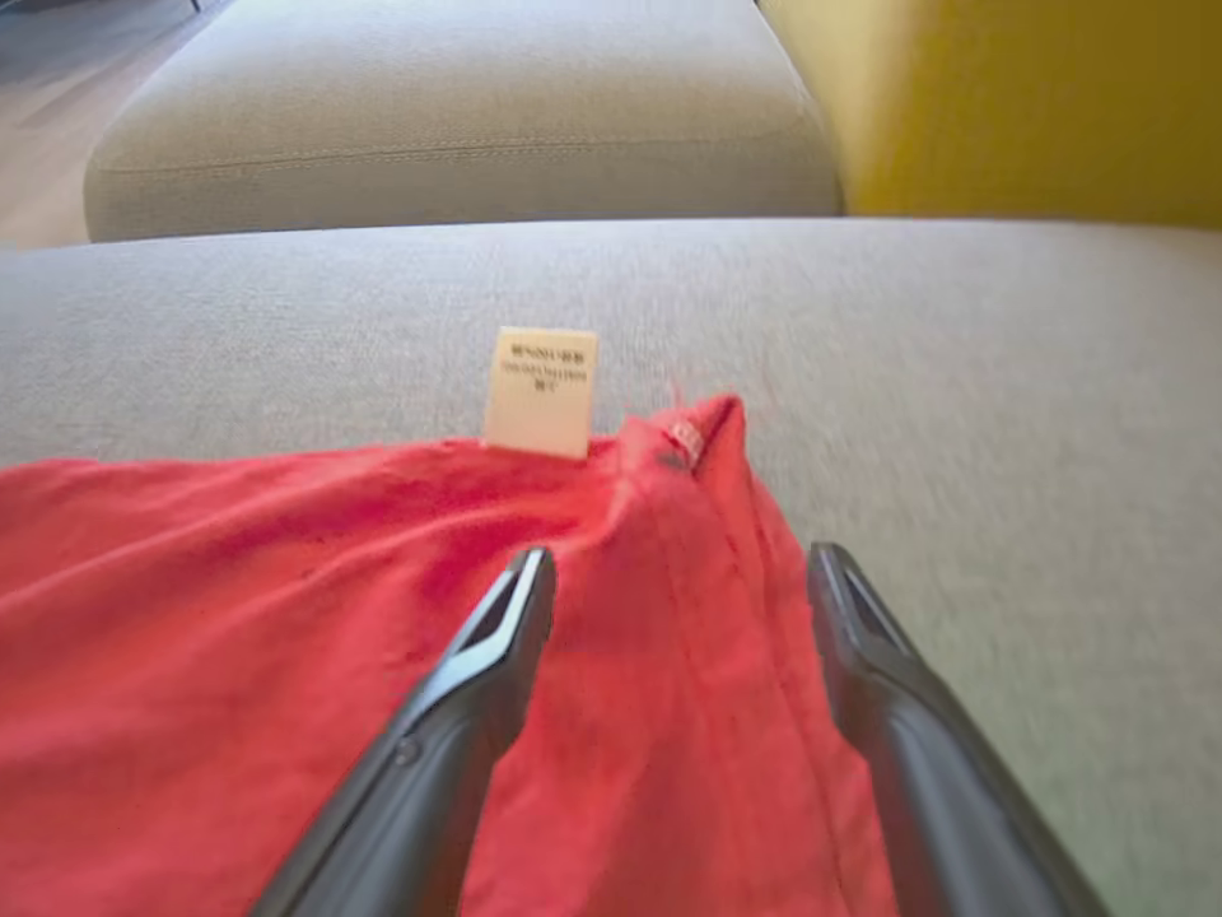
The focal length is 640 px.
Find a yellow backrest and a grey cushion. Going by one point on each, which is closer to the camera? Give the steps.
Yellow backrest: at (1090, 110), depth ≈ 34.6 cm
Grey cushion: at (348, 112), depth ≈ 42.6 cm
Depths: 34.6 < 42.6
Closer: yellow backrest
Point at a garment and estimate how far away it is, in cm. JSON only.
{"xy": [155, 628], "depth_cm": 13.6}
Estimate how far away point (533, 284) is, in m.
0.244
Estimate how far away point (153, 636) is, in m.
0.135
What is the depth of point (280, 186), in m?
0.423
